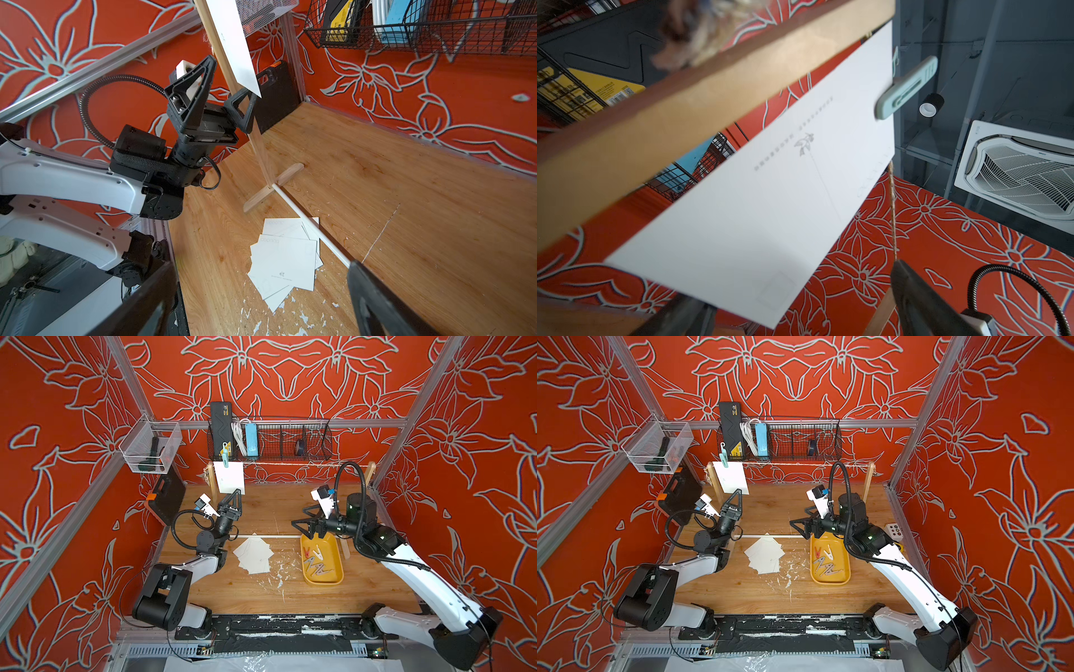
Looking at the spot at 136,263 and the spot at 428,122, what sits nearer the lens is the spot at 136,263.
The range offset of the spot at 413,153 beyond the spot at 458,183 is 87 mm.
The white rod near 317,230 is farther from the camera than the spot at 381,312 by 357 mm.
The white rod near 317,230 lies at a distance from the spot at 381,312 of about 377 mm.
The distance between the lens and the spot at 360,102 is 645 mm.
